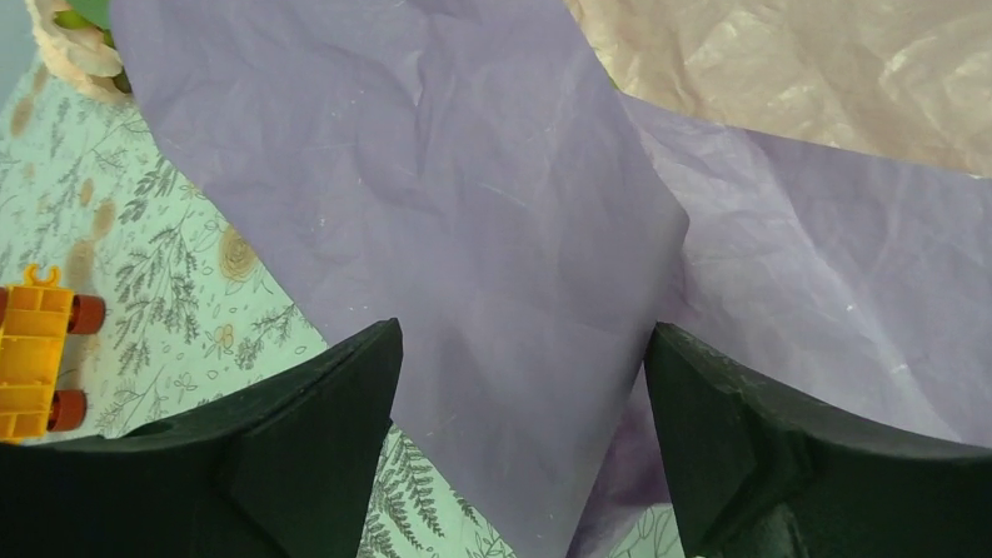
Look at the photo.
Prompt: To look directly at the red-and-yellow toy cart, should a person facing the camera head-on turn right or left?
Response: right

Prompt: Should an alarm that triggers when the red-and-yellow toy cart is right of the gripper in the camera view stay silent?
Response: yes

